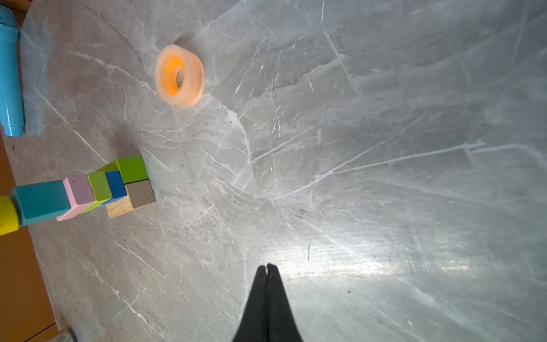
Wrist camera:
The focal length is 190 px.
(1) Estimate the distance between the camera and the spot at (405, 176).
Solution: approximately 12.9 cm
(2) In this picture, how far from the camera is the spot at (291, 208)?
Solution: approximately 16.9 cm
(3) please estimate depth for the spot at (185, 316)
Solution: approximately 25.7 cm
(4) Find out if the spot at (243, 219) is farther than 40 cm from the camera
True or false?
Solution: false
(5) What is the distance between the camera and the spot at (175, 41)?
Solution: approximately 20.4 cm
